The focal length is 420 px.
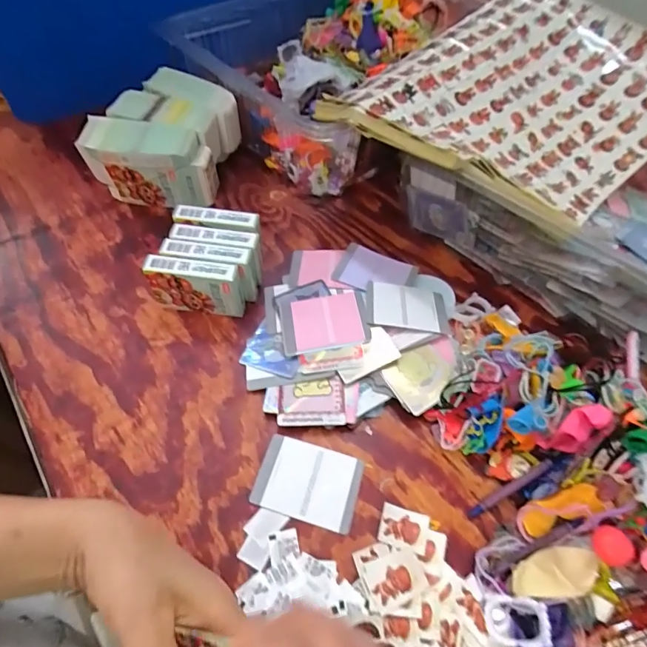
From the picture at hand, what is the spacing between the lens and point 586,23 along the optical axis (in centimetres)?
55.3

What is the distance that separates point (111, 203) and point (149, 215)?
0.058 metres

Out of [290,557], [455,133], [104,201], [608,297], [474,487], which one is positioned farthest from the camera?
[104,201]

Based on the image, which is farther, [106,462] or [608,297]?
[608,297]

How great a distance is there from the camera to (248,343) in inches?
17.62

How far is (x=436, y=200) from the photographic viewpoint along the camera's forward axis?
19.00 inches

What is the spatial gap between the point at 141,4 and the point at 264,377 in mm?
379

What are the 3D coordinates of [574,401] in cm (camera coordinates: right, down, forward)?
(21.2, 6.6, 35.7)

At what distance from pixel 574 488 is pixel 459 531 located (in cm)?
9.7

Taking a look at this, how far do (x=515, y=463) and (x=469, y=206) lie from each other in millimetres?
267

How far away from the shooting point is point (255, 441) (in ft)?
1.285

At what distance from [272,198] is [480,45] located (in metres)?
0.320

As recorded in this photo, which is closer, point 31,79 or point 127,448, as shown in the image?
point 127,448

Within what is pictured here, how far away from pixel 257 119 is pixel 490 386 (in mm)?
442

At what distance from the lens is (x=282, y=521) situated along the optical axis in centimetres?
35.4

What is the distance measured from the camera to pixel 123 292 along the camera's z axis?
0.478m

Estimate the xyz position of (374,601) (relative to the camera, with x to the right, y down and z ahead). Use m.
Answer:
(0.039, 0.211, 0.321)

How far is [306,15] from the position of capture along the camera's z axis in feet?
2.327

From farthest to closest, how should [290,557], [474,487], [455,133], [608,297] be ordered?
[455,133] → [608,297] → [474,487] → [290,557]

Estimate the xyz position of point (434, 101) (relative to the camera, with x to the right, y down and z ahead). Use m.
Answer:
(0.124, -0.248, 0.471)

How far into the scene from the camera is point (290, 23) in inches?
28.01

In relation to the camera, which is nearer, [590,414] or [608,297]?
[590,414]

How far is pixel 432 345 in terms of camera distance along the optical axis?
17.15 inches
